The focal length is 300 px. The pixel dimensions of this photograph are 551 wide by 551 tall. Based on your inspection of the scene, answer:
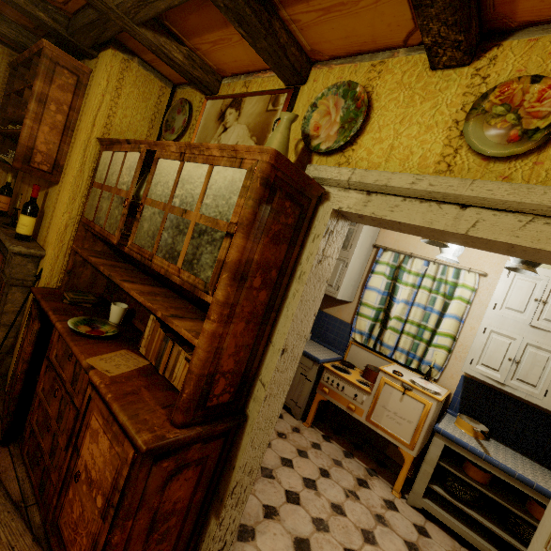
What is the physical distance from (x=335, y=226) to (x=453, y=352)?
2682 millimetres

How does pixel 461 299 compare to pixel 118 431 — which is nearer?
pixel 118 431

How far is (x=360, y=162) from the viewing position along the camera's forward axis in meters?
1.47

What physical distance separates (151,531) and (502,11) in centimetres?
256

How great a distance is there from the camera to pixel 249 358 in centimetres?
151

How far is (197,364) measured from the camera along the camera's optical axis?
128cm

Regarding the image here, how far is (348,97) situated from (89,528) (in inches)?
94.2

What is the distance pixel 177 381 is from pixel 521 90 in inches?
76.9

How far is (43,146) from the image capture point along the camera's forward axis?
230cm

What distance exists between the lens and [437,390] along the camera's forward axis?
2981 millimetres

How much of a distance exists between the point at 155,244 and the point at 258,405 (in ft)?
3.34

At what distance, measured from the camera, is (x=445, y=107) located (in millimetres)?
1279

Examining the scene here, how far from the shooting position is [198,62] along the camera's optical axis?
6.89ft

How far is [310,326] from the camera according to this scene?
66.4 inches

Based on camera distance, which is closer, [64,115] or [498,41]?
[498,41]

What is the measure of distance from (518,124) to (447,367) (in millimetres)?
2938

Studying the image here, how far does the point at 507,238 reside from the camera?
105 cm

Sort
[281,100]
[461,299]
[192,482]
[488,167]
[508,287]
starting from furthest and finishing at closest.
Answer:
[461,299] > [508,287] > [281,100] > [192,482] > [488,167]

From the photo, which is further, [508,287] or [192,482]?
[508,287]

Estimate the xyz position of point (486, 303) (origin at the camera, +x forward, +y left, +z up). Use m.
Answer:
(3.24, -2.26, -0.31)

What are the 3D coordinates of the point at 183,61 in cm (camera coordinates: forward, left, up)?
(203, 62, 143)

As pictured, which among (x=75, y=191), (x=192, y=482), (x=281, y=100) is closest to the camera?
(x=192, y=482)

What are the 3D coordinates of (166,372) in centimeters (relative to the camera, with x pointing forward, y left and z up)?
(168, 62, -55)
